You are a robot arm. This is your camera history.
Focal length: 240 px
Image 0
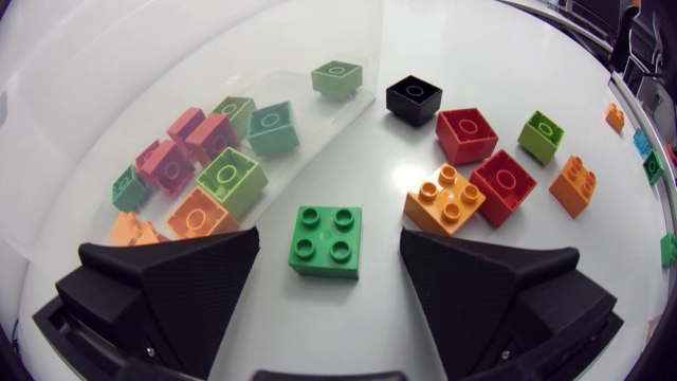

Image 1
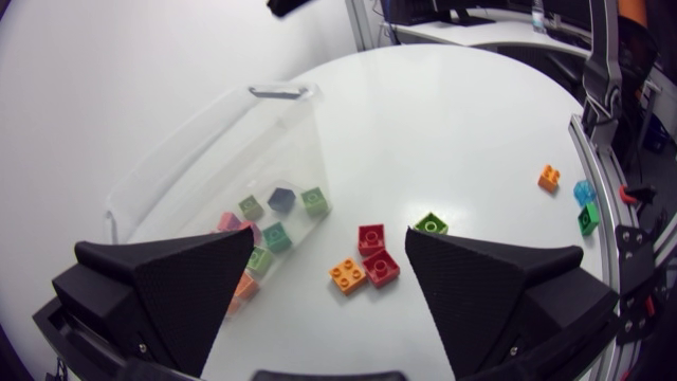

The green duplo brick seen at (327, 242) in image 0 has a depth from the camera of 10.5 cm.
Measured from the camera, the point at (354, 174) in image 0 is 15.0 cm away.
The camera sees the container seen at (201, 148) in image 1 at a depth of 31.8 cm.
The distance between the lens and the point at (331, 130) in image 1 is 50.0 cm.
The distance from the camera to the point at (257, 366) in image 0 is 8.5 cm.
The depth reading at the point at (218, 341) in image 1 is 22.8 cm.
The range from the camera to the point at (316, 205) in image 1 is 31.5 cm.
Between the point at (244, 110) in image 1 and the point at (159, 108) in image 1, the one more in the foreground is the point at (244, 110) in image 1.
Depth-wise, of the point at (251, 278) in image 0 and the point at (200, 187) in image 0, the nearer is the point at (200, 187) in image 0.
